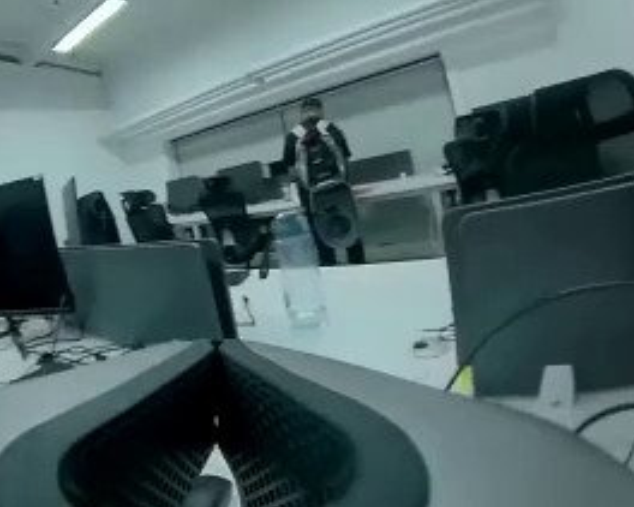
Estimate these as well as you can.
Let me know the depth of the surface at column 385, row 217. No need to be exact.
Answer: Approximately 3.53 m.
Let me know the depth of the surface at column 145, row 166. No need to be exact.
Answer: Approximately 4.51 m.
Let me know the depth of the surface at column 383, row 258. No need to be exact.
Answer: Approximately 3.67 m.
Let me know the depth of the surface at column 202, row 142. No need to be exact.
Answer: Approximately 4.27 m.
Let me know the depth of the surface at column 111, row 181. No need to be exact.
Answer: Approximately 4.28 m.
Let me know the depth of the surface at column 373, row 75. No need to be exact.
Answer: Approximately 3.24 m.
